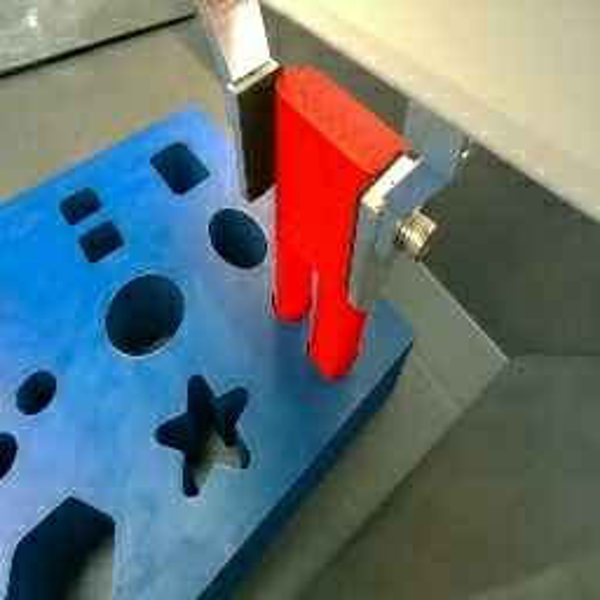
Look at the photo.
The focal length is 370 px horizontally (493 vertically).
Estimate the distance from the camera to the point at column 188, row 183. Give it in cm. A rough figure will do. Write numbers in words.

Thirty centimetres.

Would you say the point at column 472, row 202 sits under 34 centimetres away from the camera? Yes or no?

Yes.

Which is farther out, the point at column 476, row 176 or the point at column 202, row 331?

The point at column 476, row 176.

Any idea how far the point at column 472, row 202 is from the point at column 437, row 104 (cm)? A rough figure will do. Write numbers in words.

Twenty-one centimetres.

Between the point at column 437, row 104 and the point at column 329, row 355, which is at greater depth?

The point at column 329, row 355.

How far off is the point at column 380, row 408 from whoever took this picture (cm)? A rough figure will do. Write numbers in words.

Twenty-four centimetres.

